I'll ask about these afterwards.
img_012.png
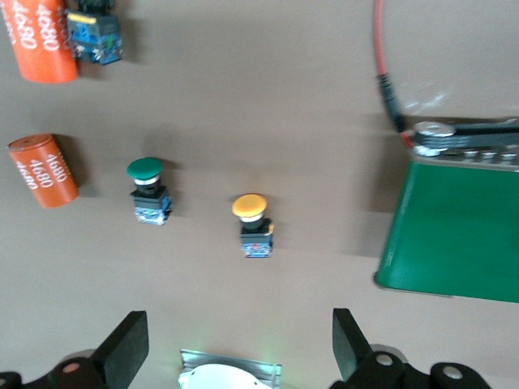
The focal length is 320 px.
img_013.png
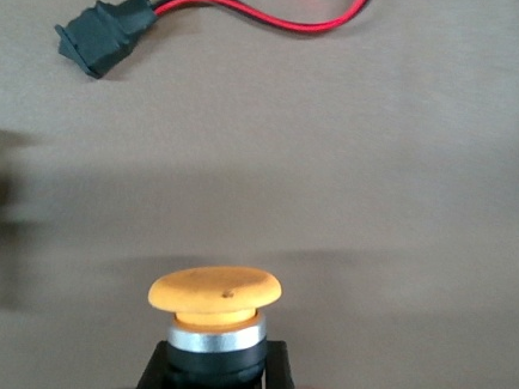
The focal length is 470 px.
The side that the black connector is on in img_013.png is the left.
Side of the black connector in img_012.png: right.
